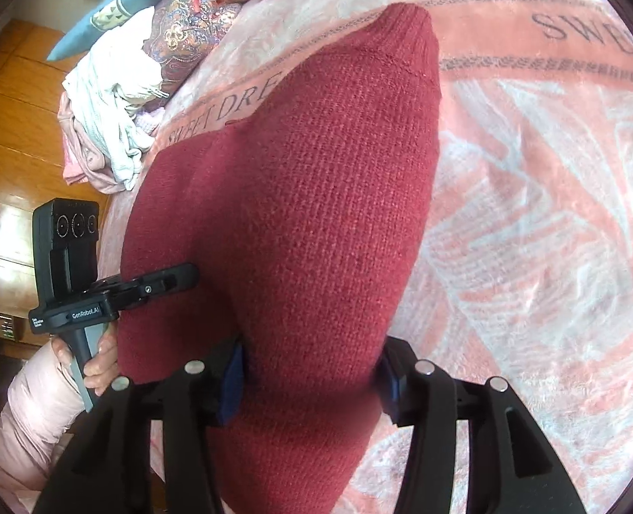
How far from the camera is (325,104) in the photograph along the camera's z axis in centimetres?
9.6

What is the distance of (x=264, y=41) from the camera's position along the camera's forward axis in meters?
0.31

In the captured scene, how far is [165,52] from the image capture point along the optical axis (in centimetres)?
36.6

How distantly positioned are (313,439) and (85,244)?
246 mm

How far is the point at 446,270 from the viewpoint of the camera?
116 mm

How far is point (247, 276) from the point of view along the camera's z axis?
100 millimetres

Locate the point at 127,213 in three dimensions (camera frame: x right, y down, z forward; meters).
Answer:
(-0.485, -0.111, 0.540)

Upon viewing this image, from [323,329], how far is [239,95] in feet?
1.05

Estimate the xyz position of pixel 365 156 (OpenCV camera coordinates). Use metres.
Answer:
(0.018, -0.037, 0.091)

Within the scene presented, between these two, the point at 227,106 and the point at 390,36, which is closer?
the point at 390,36

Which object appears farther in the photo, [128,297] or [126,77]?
[126,77]

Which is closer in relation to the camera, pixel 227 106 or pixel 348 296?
pixel 348 296

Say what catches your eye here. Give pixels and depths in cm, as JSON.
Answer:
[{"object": "sleeve", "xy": [334, 197], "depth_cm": 9.0}]

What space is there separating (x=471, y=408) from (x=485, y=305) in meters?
0.06

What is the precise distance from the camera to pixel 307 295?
8.9cm

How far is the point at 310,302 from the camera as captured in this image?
88 millimetres

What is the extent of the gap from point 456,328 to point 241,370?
0.316ft

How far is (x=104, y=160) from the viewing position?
54.6 cm
